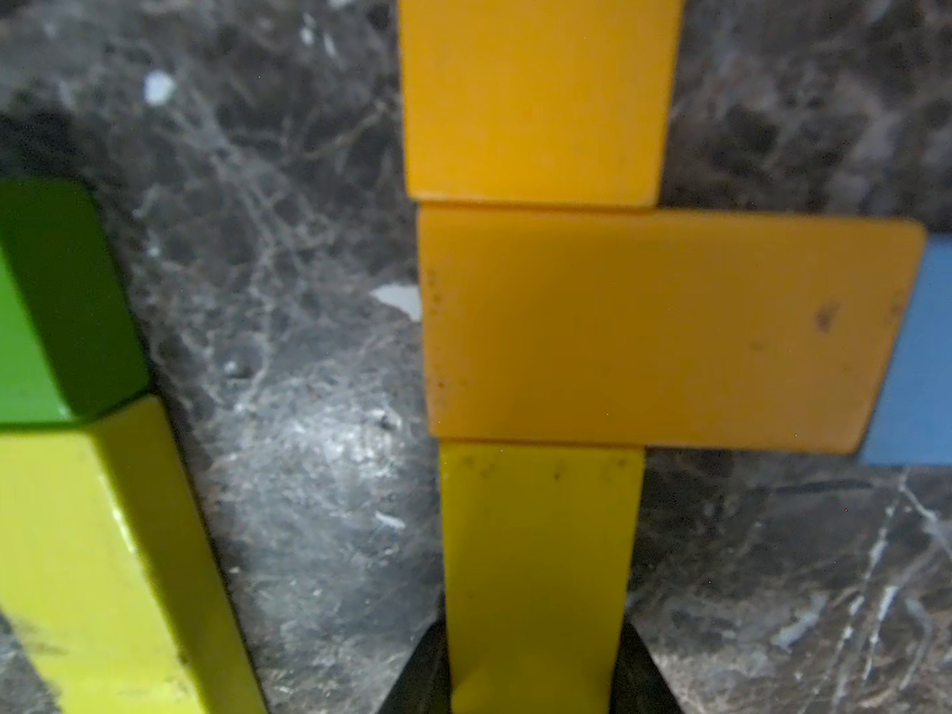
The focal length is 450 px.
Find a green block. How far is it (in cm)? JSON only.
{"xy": [16, 341], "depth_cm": 5.7}
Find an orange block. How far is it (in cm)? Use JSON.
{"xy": [767, 335], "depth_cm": 5.5}
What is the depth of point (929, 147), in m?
0.060
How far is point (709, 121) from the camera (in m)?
0.059
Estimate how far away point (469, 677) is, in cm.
7.9
